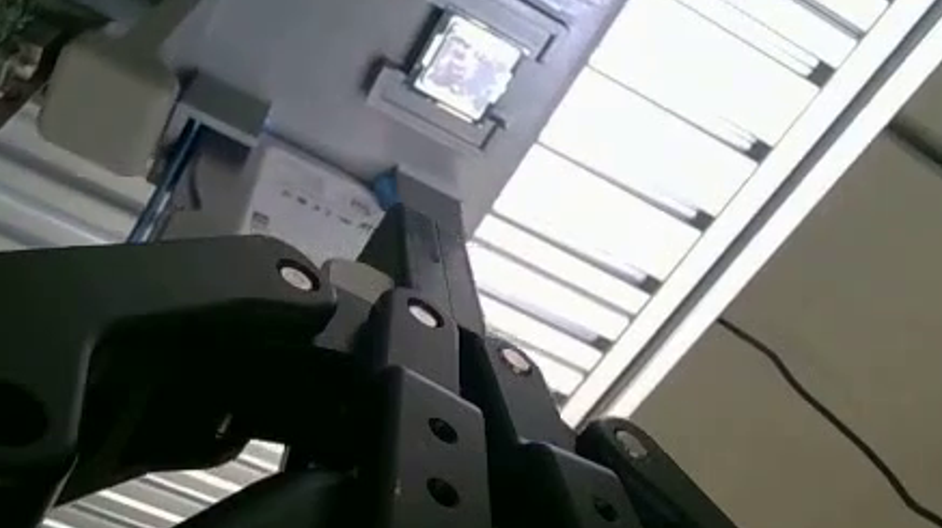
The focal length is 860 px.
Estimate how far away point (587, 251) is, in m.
0.403
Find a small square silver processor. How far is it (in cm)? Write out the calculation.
Position in the image: (466, 65)
Opposite edges: (428, 47), (505, 90)
Span in the image = sqrt((505 - 428)^2 + (90 - 47)^2) = 88 px
Real span ≈ 3.5 cm
Distance from the camera = focal length * real span / span in the image = 860 * 3.5 / 88 = 34.2 cm
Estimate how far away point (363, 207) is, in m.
0.351
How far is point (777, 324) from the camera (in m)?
1.384
